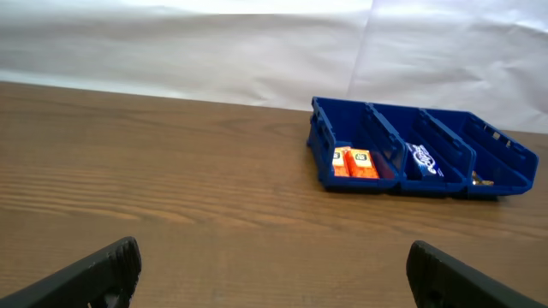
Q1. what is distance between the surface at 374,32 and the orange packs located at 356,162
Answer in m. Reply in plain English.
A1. Taking depth into account, the surface at 374,32 and the orange packs located at 356,162 are 0.294 m apart.

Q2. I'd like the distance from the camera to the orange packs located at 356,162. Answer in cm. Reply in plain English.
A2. The orange packs located at 356,162 has a depth from the camera of 40.1 cm.

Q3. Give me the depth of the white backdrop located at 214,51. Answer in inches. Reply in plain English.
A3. The white backdrop located at 214,51 has a depth from the camera of 21.8 in.

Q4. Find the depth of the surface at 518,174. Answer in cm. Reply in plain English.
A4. The surface at 518,174 lies at roughly 39.8 cm from the camera.

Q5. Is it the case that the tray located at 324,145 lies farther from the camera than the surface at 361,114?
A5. no

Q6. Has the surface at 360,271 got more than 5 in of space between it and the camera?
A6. yes

